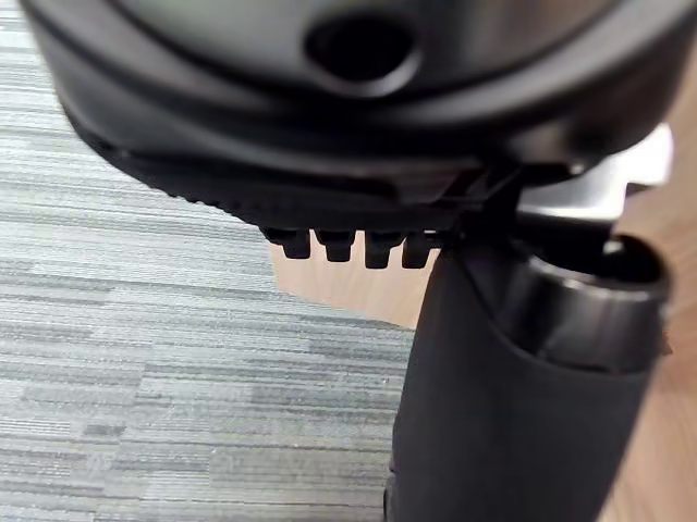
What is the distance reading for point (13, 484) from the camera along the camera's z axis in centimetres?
37.4

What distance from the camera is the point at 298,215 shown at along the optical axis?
0.222 feet

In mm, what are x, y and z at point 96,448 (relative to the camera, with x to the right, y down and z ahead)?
(-331, 213, 404)

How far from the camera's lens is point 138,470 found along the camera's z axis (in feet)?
1.310

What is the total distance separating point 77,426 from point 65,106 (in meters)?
0.528

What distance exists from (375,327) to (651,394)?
39.5cm

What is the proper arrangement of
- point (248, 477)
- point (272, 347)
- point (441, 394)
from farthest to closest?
point (272, 347) > point (248, 477) > point (441, 394)

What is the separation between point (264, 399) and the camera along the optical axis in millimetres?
453

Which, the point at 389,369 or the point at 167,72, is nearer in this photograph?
the point at 167,72

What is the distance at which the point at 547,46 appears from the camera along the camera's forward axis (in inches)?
1.47

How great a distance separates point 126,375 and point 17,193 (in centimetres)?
40.9

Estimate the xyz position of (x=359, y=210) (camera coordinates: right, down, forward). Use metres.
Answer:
(0.000, -0.013, 0.063)

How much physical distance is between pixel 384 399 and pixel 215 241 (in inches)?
15.06

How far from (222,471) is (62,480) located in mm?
187

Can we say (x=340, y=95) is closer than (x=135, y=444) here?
Yes

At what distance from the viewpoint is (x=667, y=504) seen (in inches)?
15.22

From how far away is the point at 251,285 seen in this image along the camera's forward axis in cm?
52.9

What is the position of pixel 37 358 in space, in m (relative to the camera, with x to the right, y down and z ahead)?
(-0.445, 0.110, 0.443)

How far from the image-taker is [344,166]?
0.050 metres

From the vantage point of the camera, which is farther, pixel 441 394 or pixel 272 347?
pixel 272 347

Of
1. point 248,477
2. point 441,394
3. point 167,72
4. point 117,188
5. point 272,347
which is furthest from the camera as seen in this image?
point 117,188

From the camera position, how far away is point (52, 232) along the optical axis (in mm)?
531

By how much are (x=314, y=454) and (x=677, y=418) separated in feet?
1.607
